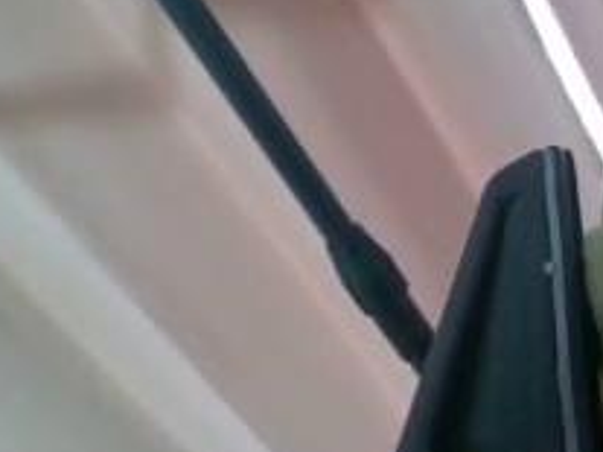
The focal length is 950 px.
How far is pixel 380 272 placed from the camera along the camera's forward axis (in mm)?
572

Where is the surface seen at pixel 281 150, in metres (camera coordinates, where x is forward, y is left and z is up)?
(0.542, 0.009, 0.042)

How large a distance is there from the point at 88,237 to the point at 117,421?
217mm

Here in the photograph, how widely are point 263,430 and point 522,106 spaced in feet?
1.23

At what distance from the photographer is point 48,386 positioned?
89.3cm

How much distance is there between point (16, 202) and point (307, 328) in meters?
0.25

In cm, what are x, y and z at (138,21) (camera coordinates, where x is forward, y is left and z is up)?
(72.9, 11.2, 14.7)

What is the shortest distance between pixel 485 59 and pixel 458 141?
0.300 feet

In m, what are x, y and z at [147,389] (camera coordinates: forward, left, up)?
(0.878, 0.128, -0.141)

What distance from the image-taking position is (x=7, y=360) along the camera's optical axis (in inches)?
34.66

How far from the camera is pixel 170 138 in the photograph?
2.514 feet

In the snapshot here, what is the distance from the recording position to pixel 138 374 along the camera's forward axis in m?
0.87

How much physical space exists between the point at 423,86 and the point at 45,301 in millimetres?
358

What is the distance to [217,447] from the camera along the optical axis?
0.90m

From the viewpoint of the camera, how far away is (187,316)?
0.82 metres

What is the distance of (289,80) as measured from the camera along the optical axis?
717mm

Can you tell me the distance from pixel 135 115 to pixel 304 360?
0.26m

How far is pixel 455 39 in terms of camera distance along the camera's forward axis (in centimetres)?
68.7
